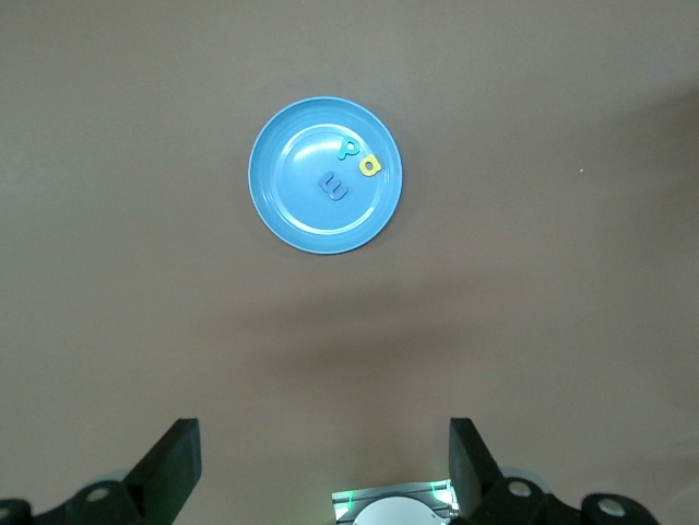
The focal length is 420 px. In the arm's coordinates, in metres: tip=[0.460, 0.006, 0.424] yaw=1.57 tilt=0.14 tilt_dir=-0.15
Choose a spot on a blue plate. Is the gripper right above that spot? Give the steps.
Blue plate: pixel (326, 170)
Spot straight below the gripper: (351, 245)
Error right in the picture ≈ -0.031 m
Error up in the picture ≈ 0.098 m
Picture right, in the arm's axes = (cos(yaw), sin(yaw)) = (cos(1.57), sin(1.57)) = (0.001, 1.000)
Picture up, in the arm's axes = (-sin(yaw), cos(yaw)) = (-1.000, 0.001)
Move = error right · picture right + error up · picture up = -0.031 · (0.001, 1.000) + 0.098 · (-1.000, 0.001) = (-0.098, -0.031) m
New position = tip + move = (0.460, 0.006) + (-0.098, -0.031) = (0.362, -0.025) m
Length of the move = √((-0.098)² + (-0.031)²) = 0.103 m
Lined up (within 0.02 m)? 0.103 ≥ 0.02, so no
